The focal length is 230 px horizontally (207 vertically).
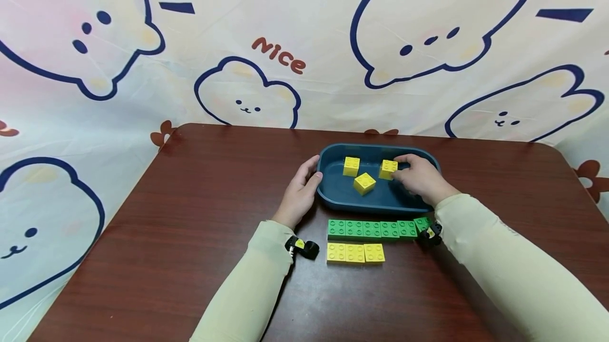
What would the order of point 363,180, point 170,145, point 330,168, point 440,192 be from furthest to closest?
1. point 170,145
2. point 330,168
3. point 363,180
4. point 440,192

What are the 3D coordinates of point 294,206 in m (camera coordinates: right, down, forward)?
(-0.028, 0.070, 0.406)

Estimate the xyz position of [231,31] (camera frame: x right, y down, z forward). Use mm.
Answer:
(-140, -279, 406)

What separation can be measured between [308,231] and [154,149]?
1.472 feet

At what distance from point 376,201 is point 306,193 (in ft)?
0.53

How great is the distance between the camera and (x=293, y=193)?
0.42 m

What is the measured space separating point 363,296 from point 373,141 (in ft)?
1.31

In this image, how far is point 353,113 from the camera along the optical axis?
54.4cm

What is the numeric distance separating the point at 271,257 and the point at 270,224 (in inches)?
2.35

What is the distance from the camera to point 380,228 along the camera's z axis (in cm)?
41.1

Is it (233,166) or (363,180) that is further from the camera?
(233,166)

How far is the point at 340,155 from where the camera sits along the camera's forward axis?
0.53 metres

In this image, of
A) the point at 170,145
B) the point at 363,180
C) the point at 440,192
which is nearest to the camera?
the point at 440,192

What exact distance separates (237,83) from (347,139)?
1.012 ft

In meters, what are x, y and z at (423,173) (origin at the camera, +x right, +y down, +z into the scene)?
(0.199, 0.003, 0.400)

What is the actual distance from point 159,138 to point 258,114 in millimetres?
264

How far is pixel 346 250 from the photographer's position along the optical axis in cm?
39.2

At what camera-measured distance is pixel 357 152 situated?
53.4 centimetres

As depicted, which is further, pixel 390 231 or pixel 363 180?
pixel 363 180

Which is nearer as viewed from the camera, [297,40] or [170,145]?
[297,40]

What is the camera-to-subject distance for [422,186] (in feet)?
1.27

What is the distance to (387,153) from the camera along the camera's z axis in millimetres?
511

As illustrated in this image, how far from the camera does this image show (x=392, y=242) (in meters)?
0.44
